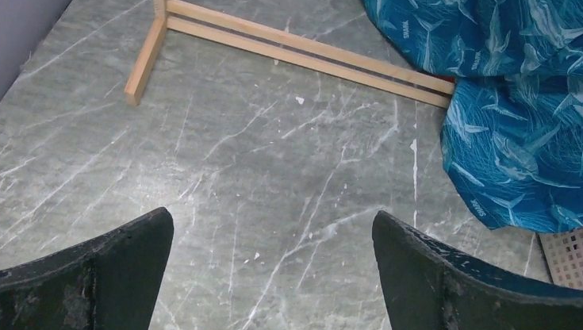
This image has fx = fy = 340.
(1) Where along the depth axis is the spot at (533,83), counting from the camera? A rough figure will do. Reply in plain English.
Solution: In this image, the depth of the spot at (533,83) is roughly 0.43m.
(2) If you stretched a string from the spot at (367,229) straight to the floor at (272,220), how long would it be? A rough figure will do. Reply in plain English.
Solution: The vector from the spot at (367,229) to the floor at (272,220) has a length of 0.12m.
